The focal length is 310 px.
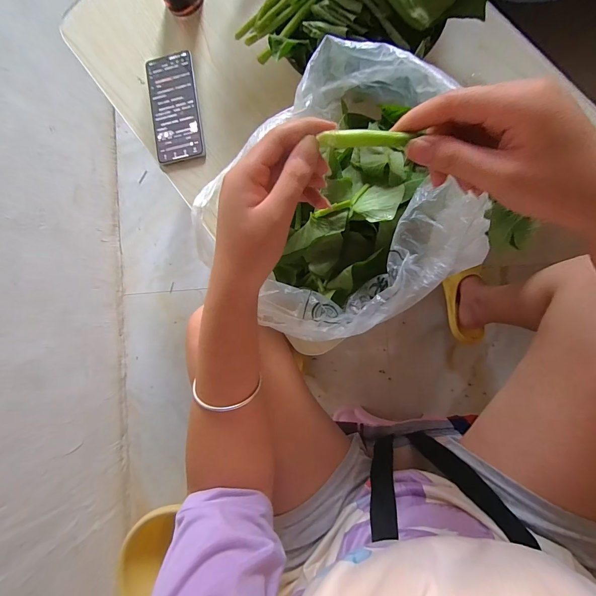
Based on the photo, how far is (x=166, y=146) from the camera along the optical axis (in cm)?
46.9

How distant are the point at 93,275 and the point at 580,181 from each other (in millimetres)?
988

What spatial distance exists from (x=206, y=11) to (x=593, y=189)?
0.574 metres

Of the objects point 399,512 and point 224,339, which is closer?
point 224,339

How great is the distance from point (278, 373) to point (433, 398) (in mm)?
588

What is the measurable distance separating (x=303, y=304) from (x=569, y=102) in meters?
0.230

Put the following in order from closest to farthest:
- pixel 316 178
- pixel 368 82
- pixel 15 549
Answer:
pixel 316 178 → pixel 368 82 → pixel 15 549

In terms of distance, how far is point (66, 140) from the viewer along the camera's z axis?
0.815 metres

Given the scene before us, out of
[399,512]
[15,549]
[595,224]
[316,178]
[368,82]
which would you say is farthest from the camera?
[15,549]

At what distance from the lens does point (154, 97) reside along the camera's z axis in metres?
0.475

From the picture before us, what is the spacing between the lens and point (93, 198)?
2.900 ft

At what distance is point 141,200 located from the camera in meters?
0.967

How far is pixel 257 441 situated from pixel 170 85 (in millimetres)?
515

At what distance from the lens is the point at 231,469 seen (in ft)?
1.002

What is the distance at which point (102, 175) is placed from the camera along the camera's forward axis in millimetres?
925

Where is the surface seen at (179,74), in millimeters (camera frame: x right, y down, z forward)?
(-178, -336, 470)

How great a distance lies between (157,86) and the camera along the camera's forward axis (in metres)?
0.475

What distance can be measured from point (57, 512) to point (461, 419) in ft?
2.874

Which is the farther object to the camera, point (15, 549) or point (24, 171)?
point (24, 171)

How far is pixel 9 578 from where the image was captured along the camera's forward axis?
1.894 feet

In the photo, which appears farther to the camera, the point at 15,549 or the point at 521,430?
the point at 15,549

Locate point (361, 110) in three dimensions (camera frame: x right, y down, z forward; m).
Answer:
(0.075, -0.222, 0.371)

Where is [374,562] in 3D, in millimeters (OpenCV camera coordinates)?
(64, 222, 262)
